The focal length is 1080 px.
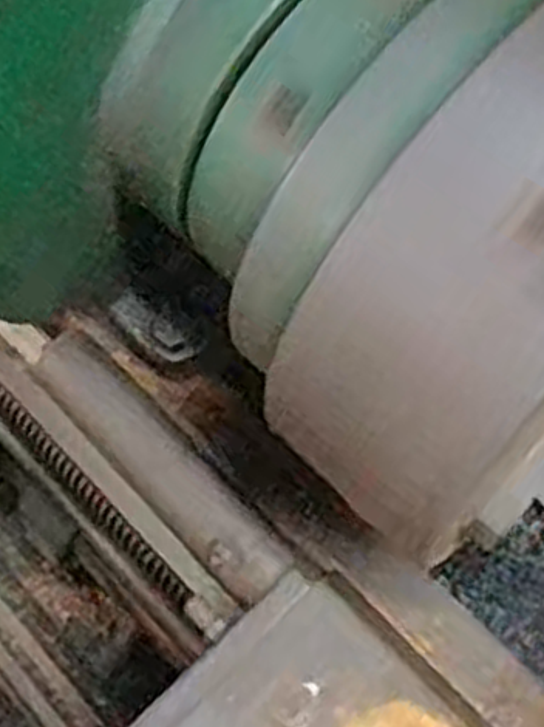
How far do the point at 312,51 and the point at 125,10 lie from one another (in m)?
0.076

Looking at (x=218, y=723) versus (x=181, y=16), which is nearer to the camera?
(x=181, y=16)

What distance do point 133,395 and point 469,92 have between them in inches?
11.70

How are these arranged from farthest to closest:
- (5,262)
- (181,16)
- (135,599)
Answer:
1. (135,599)
2. (5,262)
3. (181,16)

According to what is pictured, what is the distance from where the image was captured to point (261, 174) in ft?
1.349

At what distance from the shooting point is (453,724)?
1.660 ft

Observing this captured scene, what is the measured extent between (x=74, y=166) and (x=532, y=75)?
0.197 m

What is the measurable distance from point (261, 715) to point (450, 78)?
29.2 centimetres

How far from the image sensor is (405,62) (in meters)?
0.362

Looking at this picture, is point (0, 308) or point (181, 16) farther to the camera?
point (0, 308)

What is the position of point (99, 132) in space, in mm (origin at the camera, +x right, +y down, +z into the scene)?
(-72, -97, 445)

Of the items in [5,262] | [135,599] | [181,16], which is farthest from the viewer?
[135,599]

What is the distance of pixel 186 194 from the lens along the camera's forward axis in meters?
0.441

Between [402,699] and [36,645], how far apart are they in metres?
0.390

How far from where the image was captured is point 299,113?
39.8 cm

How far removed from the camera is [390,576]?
22.10 inches

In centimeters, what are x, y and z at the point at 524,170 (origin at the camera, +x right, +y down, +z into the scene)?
(7.8, -6.0, 34.2)

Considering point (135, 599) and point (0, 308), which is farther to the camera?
point (135, 599)

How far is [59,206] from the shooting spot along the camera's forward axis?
1.522 feet

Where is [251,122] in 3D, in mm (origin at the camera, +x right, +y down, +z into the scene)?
(-8, -92, 409)

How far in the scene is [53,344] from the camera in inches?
23.03

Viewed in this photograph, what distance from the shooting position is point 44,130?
1.398 ft

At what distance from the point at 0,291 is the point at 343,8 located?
0.211 meters
